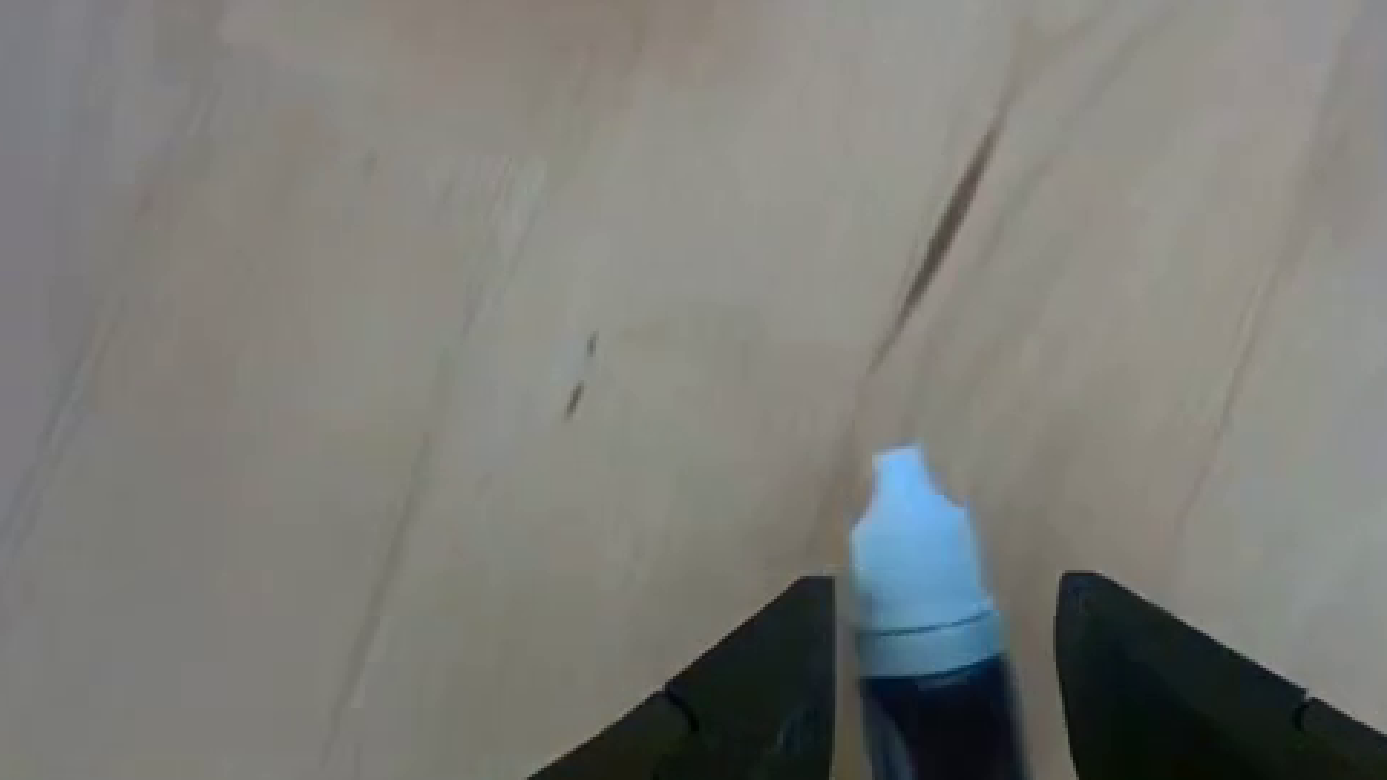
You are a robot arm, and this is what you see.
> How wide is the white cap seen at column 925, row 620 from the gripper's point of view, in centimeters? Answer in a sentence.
The white cap seen at column 925, row 620 is approximately 1.5 cm in width.
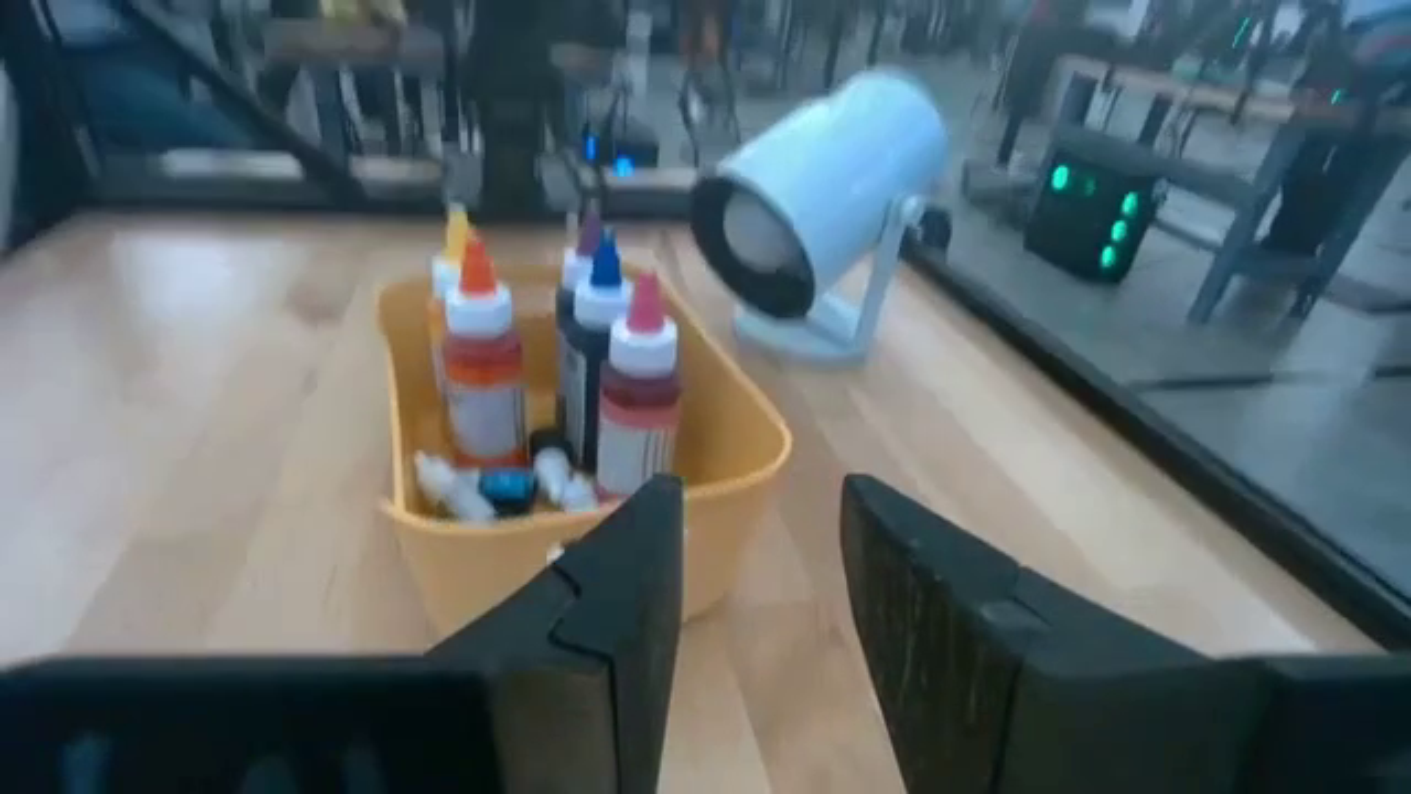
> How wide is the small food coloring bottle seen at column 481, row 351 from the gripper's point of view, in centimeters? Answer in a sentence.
The small food coloring bottle seen at column 481, row 351 is approximately 3.3 cm in width.
